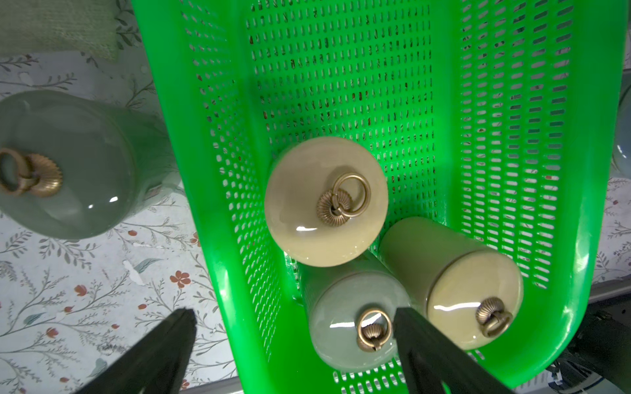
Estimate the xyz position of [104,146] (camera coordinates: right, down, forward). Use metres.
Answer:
(-0.109, -0.025, 0.122)

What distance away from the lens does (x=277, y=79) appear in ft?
0.65

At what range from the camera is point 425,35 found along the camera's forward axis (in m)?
0.20

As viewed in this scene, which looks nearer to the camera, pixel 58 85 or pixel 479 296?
pixel 479 296

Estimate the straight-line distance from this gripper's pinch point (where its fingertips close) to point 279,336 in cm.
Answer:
11.4

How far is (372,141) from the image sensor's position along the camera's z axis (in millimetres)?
217

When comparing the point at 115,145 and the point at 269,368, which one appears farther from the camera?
the point at 269,368

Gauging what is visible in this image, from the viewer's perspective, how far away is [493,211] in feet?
0.68

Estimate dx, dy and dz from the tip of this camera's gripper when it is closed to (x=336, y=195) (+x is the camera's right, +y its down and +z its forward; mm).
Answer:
(19, -50, 29)

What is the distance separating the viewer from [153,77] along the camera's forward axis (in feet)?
0.34

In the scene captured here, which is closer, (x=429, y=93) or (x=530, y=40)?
(x=530, y=40)

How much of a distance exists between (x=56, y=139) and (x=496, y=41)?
1.011 feet

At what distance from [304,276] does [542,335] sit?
0.665 ft

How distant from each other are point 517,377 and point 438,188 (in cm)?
15.9

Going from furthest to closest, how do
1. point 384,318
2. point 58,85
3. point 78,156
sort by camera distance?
point 58,85 → point 384,318 → point 78,156

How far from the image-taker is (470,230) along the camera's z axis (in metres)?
0.23

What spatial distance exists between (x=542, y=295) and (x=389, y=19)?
25.7 cm

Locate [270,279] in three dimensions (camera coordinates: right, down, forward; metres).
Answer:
(-0.028, 0.070, 0.196)

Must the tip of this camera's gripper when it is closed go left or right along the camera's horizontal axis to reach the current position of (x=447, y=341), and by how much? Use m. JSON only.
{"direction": "right", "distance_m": 0.047}

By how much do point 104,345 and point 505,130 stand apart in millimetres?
438

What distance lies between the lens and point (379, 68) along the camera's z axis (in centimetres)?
20.6

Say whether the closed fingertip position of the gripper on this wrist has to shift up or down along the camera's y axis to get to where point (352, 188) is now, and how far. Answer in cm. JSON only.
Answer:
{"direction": "up", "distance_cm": 5.4}

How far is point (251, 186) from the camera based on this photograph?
18.1 cm

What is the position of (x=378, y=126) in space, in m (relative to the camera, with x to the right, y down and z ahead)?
(0.074, -0.062, 0.215)

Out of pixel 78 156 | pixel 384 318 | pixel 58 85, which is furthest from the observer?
pixel 58 85

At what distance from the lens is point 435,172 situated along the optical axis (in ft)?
0.76

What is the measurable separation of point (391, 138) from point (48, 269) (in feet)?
1.17
